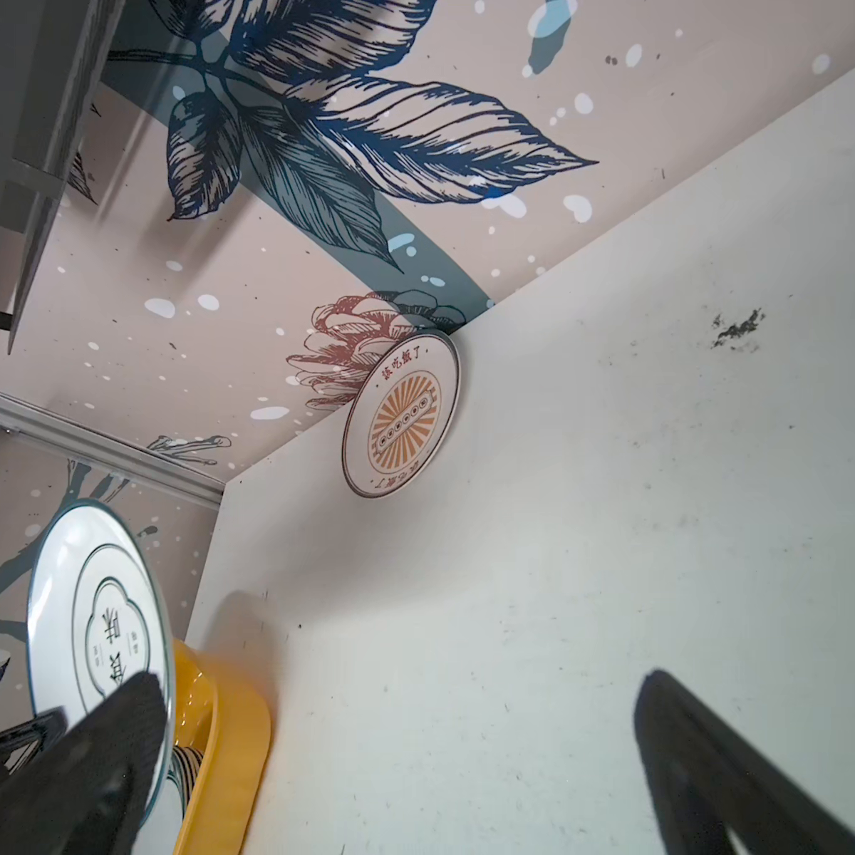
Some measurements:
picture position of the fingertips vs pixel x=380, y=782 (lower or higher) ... higher
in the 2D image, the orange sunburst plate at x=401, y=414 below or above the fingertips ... above
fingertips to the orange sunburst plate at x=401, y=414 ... 0.423 metres
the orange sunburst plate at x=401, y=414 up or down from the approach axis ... down
